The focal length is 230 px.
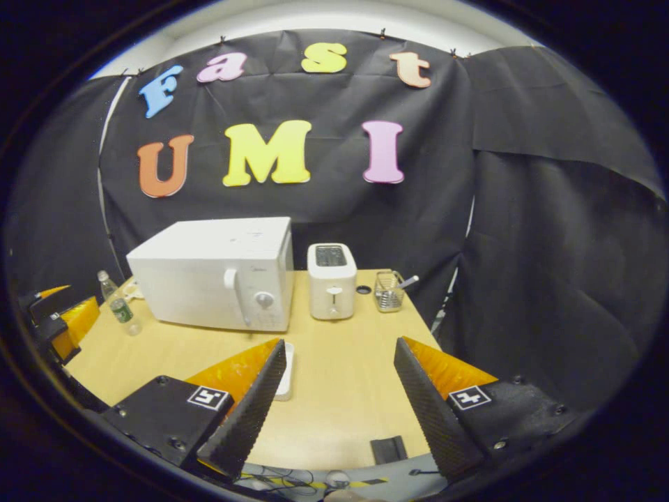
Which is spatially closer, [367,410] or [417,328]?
[367,410]

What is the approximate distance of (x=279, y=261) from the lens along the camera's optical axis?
0.461m

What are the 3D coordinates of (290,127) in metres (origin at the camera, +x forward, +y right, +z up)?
(0.762, -0.172, 0.564)

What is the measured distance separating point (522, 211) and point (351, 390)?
0.861 meters

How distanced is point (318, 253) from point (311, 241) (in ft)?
0.876

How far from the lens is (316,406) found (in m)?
0.322

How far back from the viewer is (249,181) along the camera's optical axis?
0.823m

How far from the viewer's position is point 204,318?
483 millimetres

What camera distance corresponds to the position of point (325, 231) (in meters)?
0.925

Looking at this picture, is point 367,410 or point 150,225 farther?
point 150,225

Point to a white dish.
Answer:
(286, 381)

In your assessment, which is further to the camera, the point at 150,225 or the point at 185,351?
the point at 150,225

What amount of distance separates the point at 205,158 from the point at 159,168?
242mm

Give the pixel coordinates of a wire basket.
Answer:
(389, 291)

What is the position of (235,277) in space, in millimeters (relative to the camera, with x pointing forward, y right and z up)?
(429, -205, -60)

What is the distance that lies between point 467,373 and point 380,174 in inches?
34.72

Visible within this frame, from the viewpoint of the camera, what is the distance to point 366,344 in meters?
0.500

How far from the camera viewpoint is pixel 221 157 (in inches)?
29.93

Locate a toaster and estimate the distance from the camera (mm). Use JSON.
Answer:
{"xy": [332, 279], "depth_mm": 543}

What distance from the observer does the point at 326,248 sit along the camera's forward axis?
718mm
